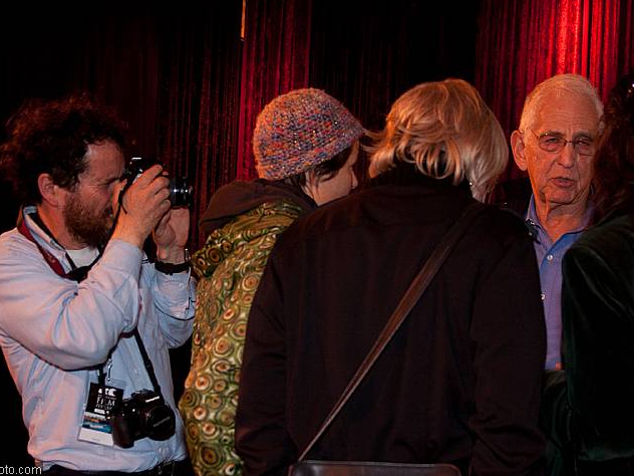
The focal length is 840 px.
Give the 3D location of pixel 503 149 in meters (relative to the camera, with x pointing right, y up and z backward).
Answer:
(0.38, 0.18, -1.73)

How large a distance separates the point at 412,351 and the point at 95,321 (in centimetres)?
88

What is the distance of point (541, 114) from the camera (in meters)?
2.66

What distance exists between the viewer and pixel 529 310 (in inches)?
60.7

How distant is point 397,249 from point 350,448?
401mm

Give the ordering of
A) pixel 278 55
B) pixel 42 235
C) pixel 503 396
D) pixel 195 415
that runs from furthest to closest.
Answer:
pixel 278 55
pixel 42 235
pixel 195 415
pixel 503 396

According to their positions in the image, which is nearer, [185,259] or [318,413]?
[318,413]

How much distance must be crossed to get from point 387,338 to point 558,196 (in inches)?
48.0

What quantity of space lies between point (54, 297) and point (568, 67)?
3.95m

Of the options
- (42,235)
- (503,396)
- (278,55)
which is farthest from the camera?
(278,55)

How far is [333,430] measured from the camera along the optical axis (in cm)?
164

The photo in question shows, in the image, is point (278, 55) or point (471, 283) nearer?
point (471, 283)

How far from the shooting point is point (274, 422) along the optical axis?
1.72 meters

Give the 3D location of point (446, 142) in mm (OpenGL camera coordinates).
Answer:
(260, 192, -1677)

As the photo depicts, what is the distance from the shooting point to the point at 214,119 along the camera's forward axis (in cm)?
778

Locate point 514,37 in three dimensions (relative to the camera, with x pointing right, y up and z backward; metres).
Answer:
(1.30, 1.33, -5.55)

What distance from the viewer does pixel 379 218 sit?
1.64 metres

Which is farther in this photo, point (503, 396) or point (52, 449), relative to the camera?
point (52, 449)

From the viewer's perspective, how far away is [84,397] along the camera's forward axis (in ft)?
7.19

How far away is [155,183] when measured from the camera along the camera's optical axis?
230 centimetres

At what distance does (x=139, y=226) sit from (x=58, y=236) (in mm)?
336

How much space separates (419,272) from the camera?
156 centimetres

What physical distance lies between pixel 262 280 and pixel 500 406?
22.1 inches
